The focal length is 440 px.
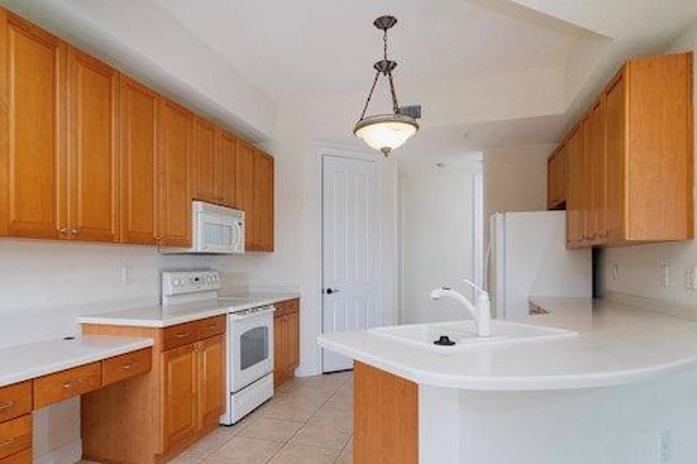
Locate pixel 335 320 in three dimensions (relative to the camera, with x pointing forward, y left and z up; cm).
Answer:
(455, 15, -93)

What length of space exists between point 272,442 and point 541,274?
2549 millimetres

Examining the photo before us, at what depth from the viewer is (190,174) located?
10.2 feet

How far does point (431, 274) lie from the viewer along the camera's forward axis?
21.4ft

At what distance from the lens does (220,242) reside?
11.1ft

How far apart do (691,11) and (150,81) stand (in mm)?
3061

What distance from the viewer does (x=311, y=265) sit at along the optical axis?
14.5 ft

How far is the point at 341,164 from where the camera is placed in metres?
4.70

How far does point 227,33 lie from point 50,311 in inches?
85.4

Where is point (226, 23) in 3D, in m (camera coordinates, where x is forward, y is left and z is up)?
(2.96, 0.84, 1.40)

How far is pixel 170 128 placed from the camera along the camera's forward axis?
2.91 metres

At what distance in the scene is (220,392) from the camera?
2.93 m

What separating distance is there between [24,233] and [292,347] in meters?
2.75

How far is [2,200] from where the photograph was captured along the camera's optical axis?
1.70m

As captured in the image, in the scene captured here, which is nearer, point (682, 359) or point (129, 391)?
point (682, 359)

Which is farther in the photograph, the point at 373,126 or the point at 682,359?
the point at 373,126

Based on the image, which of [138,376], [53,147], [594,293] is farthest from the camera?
[594,293]

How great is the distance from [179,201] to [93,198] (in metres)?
0.78

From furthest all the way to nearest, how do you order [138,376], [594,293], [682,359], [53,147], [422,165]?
[422,165] > [594,293] > [138,376] > [53,147] > [682,359]

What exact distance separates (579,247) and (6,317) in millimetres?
3772

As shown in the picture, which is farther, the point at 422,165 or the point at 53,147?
the point at 422,165

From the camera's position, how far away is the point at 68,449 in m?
2.35

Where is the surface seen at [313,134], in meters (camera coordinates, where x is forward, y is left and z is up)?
(4.47, 0.38, 0.97)
